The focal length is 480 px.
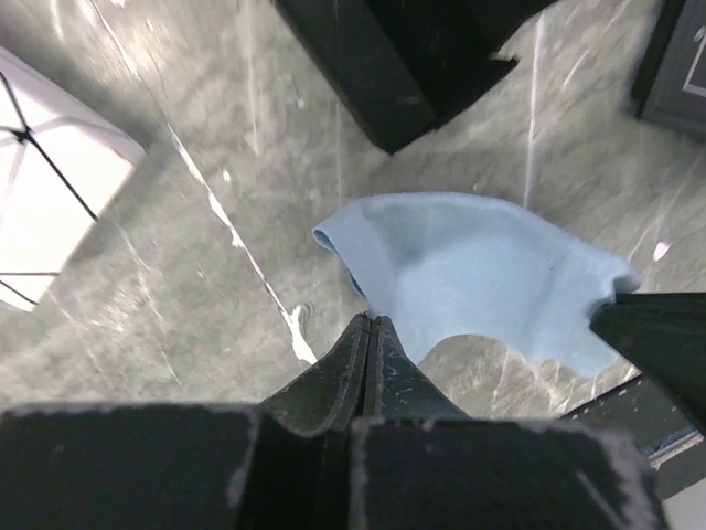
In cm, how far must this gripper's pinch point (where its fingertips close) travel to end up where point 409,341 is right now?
1.6

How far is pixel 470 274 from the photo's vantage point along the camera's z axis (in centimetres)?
15.4

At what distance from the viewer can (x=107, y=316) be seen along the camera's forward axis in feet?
0.61

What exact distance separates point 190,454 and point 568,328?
0.16 m

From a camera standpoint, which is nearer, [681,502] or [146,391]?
[146,391]

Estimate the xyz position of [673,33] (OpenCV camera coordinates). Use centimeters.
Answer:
(11.4, -8.2, 15.9)

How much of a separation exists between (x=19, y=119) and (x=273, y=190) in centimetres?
7.6

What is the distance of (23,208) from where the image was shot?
0.424 feet

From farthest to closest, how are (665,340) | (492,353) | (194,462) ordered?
(492,353)
(665,340)
(194,462)

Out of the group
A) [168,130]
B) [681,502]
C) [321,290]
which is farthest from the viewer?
[681,502]

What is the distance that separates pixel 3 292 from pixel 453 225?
0.13 meters

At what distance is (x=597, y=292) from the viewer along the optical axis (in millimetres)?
153

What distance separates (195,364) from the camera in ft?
0.66

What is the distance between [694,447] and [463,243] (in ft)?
0.83

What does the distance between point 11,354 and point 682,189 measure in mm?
289

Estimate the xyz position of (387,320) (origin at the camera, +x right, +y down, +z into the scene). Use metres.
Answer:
(0.010, 0.016, 0.134)

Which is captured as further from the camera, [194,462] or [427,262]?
[427,262]

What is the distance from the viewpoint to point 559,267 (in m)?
0.16

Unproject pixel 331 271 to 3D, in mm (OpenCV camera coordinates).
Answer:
(-8, 2, 194)

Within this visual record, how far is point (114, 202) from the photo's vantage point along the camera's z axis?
169 millimetres

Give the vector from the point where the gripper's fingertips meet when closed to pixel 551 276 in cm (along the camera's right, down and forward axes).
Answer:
(6.1, -1.4, 0.9)

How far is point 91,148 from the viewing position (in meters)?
0.13

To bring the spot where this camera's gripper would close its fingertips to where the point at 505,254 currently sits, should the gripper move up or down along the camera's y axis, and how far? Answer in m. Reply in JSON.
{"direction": "up", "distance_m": 0.022}

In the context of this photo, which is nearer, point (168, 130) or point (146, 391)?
point (168, 130)

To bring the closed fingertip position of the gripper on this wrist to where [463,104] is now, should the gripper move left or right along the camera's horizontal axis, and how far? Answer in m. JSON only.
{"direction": "right", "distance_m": 0.027}

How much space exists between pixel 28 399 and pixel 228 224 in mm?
105

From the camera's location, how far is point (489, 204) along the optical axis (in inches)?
6.18
